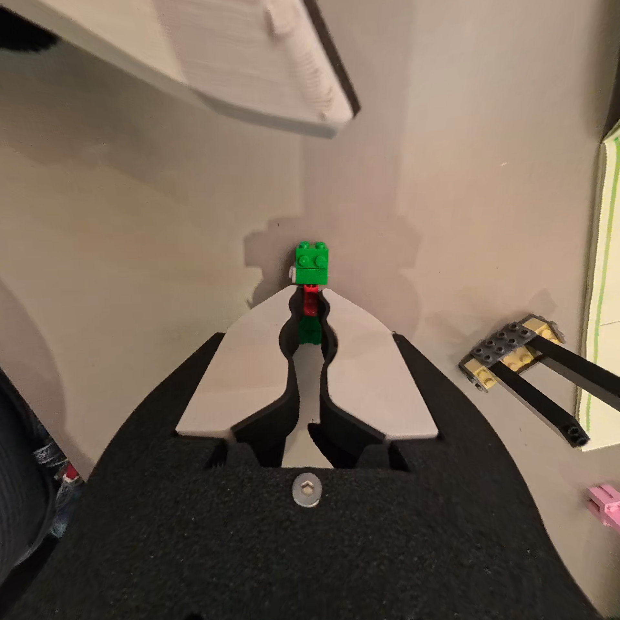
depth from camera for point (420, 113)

125 mm

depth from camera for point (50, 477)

204 mm

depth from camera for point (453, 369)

171 mm

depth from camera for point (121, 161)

131 mm

